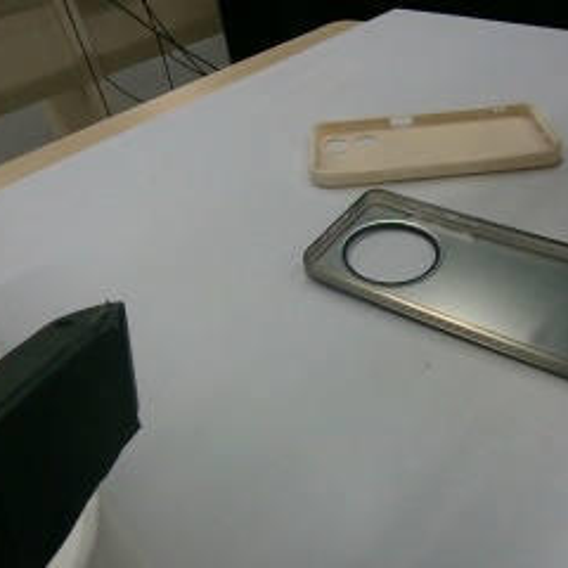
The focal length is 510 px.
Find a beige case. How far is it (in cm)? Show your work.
Position in the image: (372, 150)
Opposite edges: (314, 156), (551, 133)
Span in the image = sqrt((551 - 314)^2 + (156 - 133)^2) = 238 px
True span ≈ 16.9 cm
Depth = focal length * true span / span in the image = 510 * 16.9 / 238 = 36.2 cm
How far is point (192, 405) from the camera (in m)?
0.222
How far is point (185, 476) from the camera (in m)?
0.196
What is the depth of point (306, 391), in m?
0.222
